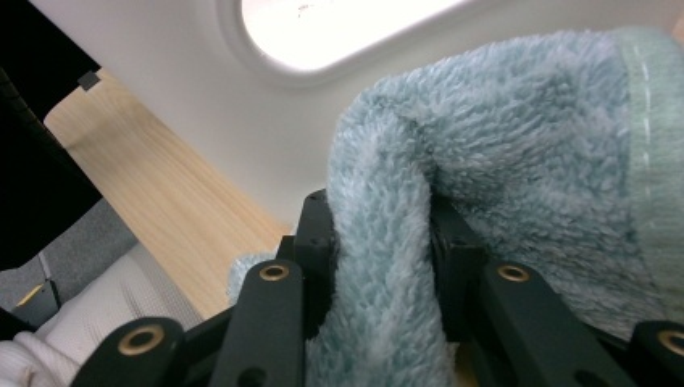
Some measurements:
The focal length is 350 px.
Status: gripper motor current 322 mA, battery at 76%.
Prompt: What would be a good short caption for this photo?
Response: Gripper holding a fluffy cloth

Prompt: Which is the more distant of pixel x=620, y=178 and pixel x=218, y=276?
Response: Pixel x=218, y=276, by depth.

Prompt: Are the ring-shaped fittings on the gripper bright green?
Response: No, the ring-shaped fittings are brass-coloured.

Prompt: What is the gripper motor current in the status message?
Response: The gripper motor current is 322 mA.

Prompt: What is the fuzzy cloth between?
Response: The fuzzy cloth is between the two black jaws of the gripper.

